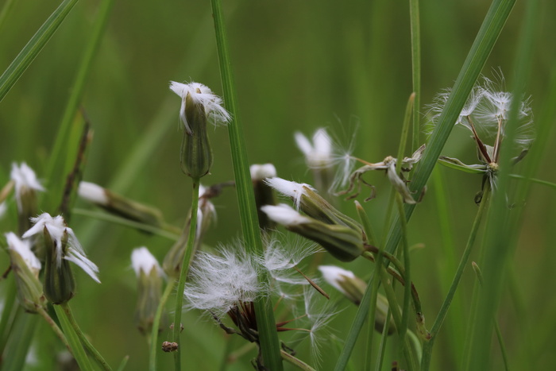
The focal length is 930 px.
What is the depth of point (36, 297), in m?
0.164
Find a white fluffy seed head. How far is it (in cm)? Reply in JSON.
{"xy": [222, 280], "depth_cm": 15.8}
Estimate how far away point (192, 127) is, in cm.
15.6
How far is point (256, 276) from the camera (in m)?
0.153
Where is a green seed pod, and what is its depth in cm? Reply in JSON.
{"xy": [195, 141], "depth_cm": 15.5}
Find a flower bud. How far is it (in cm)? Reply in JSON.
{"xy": [319, 232], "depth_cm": 14.2}
